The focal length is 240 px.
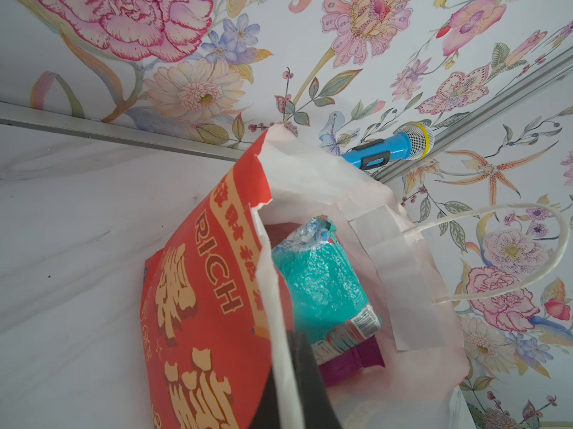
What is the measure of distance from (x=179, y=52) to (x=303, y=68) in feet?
0.61

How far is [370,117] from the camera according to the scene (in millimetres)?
564

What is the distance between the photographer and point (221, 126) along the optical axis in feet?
1.45

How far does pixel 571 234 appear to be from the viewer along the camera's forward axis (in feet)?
1.70

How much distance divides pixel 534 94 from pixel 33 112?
0.96m

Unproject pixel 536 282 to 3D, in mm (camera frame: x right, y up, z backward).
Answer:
(600, -154, -562)

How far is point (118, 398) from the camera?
246mm

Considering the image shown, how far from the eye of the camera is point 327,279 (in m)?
0.18

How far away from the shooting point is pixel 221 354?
0.14 meters

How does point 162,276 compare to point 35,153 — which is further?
point 35,153

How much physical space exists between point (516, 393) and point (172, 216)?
0.88 metres

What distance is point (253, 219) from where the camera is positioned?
0.374 feet

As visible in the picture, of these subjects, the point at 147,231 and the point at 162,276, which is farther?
the point at 147,231

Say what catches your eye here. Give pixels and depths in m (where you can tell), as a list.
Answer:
- grape packet (352,361)
- teal packet (319,286): 0.174 m

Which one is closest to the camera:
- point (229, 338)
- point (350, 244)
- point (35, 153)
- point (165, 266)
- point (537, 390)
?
point (229, 338)

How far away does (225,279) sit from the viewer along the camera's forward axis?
0.439ft

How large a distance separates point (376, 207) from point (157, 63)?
0.32 m

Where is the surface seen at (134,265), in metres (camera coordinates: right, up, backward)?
(-0.182, -0.058, -0.299)
